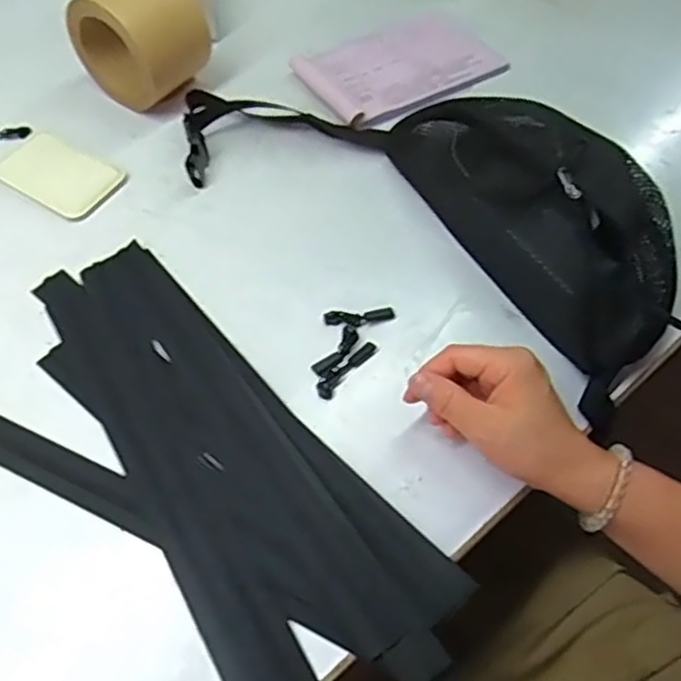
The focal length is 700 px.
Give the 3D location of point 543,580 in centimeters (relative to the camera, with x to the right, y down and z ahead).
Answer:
(15.3, 18.0, 53.0)

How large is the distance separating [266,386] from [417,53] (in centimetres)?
39.2

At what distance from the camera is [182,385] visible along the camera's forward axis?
0.497 meters

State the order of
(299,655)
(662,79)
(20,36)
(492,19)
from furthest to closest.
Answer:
(662,79)
(492,19)
(20,36)
(299,655)

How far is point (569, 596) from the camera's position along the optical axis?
0.524 m

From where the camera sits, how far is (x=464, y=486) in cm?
46.4

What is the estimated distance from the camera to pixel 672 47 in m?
1.032

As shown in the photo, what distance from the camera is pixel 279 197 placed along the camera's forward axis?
599mm

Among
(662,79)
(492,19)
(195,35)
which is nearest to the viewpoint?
(195,35)

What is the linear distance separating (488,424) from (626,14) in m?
0.769

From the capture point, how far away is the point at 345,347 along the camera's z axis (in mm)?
515

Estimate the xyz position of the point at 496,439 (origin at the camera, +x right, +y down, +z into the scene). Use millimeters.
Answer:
(95, 60, 427)

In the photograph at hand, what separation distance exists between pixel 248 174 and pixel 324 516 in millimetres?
313

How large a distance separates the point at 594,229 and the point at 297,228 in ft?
0.762

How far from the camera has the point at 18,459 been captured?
46.3 centimetres

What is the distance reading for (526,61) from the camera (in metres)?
1.002

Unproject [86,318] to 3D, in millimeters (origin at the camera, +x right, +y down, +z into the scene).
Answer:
(-192, -17, 527)

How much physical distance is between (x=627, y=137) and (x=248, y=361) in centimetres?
101.3

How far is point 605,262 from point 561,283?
0.123 feet

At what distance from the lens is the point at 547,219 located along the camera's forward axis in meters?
0.513

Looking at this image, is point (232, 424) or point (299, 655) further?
point (232, 424)

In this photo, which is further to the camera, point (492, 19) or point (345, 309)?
point (492, 19)
